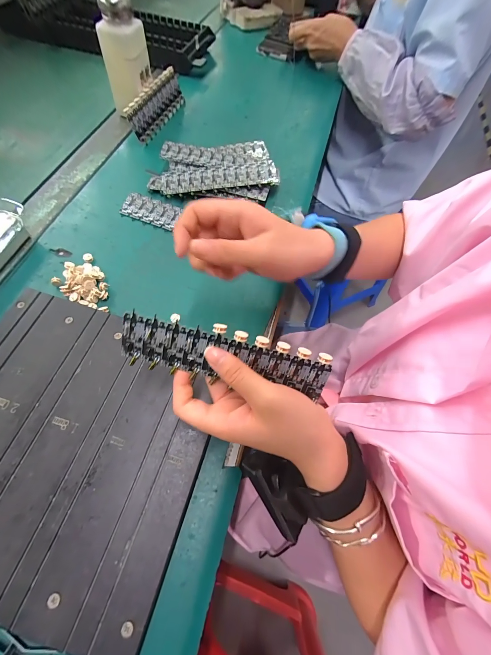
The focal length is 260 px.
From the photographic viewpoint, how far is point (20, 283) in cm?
28.6

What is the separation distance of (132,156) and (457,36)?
1.739ft

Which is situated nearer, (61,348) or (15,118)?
(61,348)

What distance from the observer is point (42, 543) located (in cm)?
17.8

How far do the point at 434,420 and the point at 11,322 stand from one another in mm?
377

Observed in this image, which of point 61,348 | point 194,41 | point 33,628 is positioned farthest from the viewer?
point 194,41

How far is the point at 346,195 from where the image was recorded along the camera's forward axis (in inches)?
27.57

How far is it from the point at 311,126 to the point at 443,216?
1.116 ft

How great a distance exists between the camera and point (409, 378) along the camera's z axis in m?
0.224

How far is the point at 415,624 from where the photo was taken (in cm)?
16.7

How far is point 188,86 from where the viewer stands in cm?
50.8

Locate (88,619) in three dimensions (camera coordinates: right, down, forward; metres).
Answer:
(-0.103, 0.193, 0.164)

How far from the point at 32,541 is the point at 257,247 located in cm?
26.6

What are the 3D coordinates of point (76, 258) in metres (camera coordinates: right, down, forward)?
(-0.200, -0.079, 0.310)

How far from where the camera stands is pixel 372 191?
2.237 feet

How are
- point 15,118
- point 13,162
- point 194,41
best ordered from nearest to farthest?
point 13,162 < point 15,118 < point 194,41

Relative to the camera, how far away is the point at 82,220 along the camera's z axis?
0.338 meters

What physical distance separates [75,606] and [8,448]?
0.407 feet

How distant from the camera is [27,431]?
211 mm

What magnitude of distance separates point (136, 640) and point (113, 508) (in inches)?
3.10

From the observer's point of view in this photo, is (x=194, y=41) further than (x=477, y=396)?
Yes

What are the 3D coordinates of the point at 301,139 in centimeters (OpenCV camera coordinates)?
(9.6, -31.9, 47.1)

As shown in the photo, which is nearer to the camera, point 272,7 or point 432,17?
point 432,17
